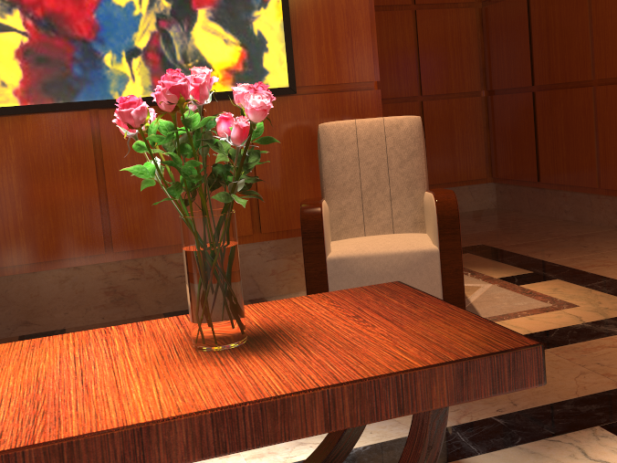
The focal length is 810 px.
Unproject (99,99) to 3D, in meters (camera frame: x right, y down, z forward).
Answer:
(-1.07, -0.67, 4.16)

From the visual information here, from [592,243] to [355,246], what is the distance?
226cm

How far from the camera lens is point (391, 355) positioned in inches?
62.4

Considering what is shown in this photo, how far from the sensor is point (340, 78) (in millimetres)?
4582

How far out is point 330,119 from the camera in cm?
459

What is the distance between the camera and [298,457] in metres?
2.46

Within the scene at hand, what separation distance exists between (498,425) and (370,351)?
1091 millimetres

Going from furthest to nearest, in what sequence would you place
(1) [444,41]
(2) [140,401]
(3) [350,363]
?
(1) [444,41], (3) [350,363], (2) [140,401]

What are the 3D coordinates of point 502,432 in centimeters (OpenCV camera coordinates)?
(59, 61, 248)

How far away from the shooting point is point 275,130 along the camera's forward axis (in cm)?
451

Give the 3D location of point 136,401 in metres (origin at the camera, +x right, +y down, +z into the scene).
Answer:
(-0.30, 0.30, 1.47)

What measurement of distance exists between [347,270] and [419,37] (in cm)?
386

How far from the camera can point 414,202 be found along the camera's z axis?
13.5ft

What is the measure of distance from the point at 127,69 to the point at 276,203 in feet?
3.53

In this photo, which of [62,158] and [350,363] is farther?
[62,158]

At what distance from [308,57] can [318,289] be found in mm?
1459

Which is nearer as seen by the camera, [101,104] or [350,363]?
[350,363]

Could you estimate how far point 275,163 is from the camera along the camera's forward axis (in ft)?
14.9

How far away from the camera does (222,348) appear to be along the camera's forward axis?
68.1 inches

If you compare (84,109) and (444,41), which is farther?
(444,41)

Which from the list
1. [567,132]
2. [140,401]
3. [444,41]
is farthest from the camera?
[444,41]

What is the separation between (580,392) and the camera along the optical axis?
2.74m

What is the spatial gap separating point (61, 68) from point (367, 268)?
1839 mm
